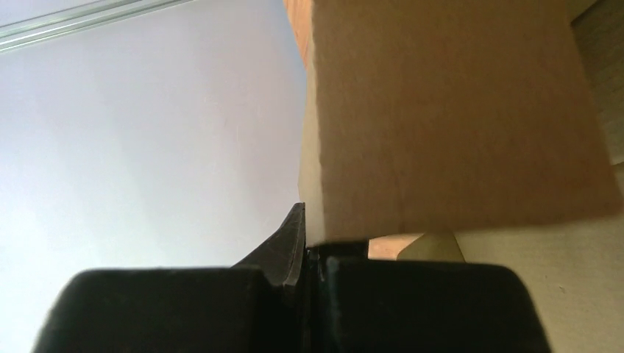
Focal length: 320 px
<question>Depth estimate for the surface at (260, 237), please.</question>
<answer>67.2 centimeters</answer>
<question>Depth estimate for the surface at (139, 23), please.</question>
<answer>63.0 centimeters</answer>
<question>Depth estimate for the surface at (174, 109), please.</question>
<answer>64.4 centimeters</answer>
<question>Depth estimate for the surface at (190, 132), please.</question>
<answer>64.9 centimeters</answer>
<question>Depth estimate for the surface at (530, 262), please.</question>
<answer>16.5 centimeters</answer>
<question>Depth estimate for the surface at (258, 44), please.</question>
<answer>65.4 centimeters</answer>
